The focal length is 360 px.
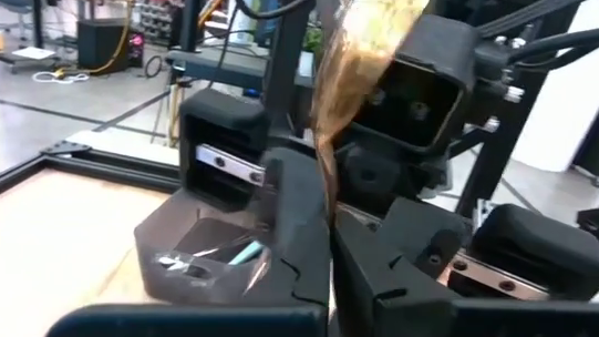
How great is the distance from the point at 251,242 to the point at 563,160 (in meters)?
4.407

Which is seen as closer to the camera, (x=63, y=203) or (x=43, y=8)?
(x=63, y=203)

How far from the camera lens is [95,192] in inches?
22.58

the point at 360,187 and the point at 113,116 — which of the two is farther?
the point at 113,116

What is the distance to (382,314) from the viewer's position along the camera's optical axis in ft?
0.189

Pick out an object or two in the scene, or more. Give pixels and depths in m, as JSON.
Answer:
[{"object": "thin brown-green food strip", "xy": [361, 51], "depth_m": 0.095}]

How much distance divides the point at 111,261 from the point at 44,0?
464.4 centimetres

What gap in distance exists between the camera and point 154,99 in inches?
146.83

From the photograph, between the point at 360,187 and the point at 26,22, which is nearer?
the point at 360,187

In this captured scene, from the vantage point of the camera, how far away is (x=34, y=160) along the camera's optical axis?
592 mm

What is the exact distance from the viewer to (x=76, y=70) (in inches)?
156.04

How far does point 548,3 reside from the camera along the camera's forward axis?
0.573 feet

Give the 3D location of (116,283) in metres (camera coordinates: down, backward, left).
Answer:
(0.135, -0.416, 0.215)

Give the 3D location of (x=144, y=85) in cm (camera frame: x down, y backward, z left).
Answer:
(-94.6, -405.1, 178.0)

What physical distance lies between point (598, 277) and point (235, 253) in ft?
1.394

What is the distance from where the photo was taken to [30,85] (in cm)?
338.8

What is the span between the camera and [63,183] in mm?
577

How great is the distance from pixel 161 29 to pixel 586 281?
581.9cm
